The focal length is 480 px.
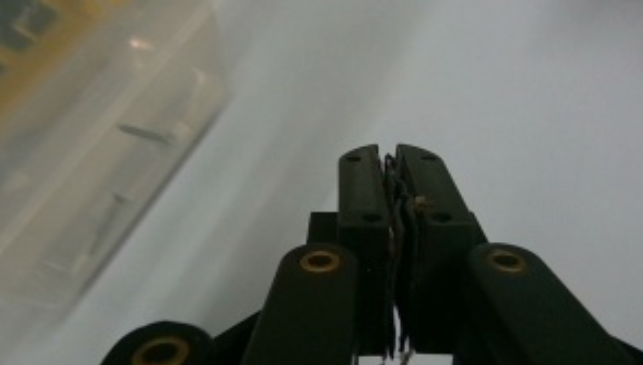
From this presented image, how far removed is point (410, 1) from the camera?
0.847 feet

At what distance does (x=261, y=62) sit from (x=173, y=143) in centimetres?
6.7

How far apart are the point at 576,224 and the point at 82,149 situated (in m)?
0.20

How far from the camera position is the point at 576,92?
23.5cm

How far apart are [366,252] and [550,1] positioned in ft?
0.80

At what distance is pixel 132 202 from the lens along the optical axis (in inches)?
7.74

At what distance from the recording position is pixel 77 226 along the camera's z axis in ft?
0.54

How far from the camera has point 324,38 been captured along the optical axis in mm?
248

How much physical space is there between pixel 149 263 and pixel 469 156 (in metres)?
0.15

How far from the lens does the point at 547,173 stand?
0.22 m

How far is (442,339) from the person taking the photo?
81 millimetres

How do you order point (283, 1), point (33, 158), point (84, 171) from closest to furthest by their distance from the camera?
point (33, 158) < point (84, 171) < point (283, 1)

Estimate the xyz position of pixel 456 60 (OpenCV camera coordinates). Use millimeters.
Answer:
(70, -64, 242)

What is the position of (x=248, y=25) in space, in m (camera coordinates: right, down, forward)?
(-0.039, -0.084, 0.251)

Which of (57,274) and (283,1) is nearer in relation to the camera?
(57,274)

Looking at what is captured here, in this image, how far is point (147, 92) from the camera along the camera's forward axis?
159 millimetres

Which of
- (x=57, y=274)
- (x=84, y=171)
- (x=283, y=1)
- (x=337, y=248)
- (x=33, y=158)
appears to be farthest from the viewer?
(x=283, y=1)

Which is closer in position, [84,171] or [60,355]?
[84,171]

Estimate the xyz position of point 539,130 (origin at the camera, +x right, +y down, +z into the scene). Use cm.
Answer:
(10.6, -2.6, 22.6)

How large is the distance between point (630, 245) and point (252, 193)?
169 millimetres

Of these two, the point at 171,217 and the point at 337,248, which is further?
the point at 171,217

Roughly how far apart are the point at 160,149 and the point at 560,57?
204mm

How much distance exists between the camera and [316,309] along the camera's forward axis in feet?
0.21
